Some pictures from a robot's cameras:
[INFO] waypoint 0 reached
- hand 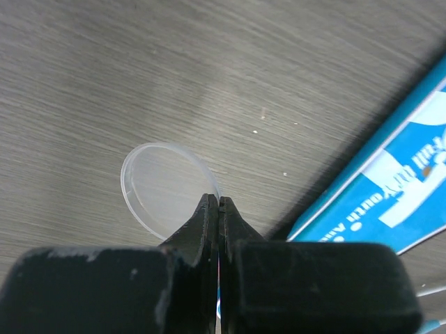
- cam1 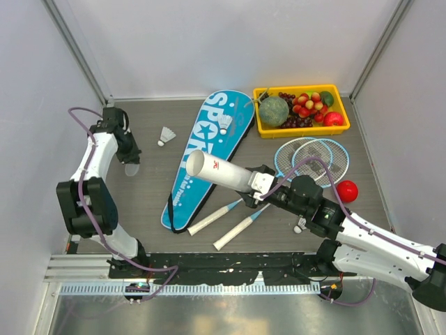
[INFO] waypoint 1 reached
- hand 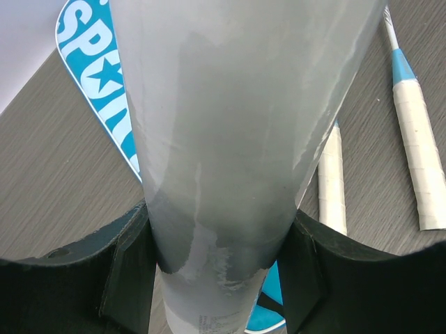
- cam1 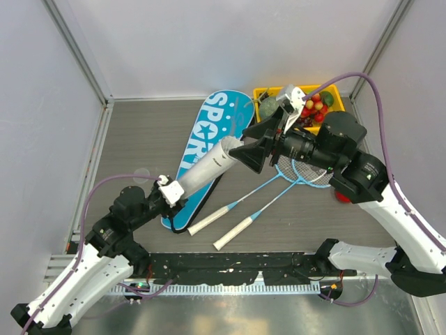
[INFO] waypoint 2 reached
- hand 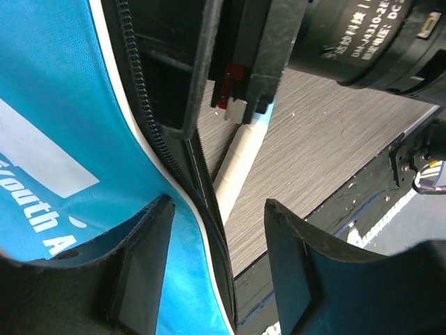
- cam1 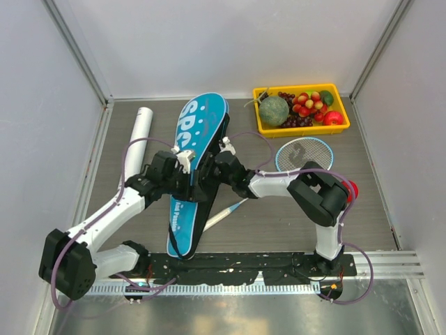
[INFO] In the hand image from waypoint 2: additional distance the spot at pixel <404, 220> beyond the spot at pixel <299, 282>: 390 mm
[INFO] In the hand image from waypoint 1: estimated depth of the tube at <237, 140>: 64 mm
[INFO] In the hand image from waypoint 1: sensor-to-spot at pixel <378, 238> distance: 278 mm
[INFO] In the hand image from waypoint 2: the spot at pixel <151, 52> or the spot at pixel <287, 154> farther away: the spot at pixel <287, 154>
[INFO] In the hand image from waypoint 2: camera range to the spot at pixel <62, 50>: 94 mm
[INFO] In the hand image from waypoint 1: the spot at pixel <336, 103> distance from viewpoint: 68 mm
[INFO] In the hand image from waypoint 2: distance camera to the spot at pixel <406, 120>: 414 mm
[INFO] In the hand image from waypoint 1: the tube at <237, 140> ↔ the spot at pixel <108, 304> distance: 57 mm
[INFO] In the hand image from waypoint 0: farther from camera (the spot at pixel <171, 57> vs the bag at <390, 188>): the bag at <390, 188>
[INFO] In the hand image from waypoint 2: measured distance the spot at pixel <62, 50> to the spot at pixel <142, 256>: 77 mm
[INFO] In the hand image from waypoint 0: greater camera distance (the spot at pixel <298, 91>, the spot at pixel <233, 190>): the spot at pixel <233, 190>
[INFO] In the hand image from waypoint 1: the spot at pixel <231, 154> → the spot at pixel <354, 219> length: 269 mm
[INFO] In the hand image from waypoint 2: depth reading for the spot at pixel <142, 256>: 95 mm
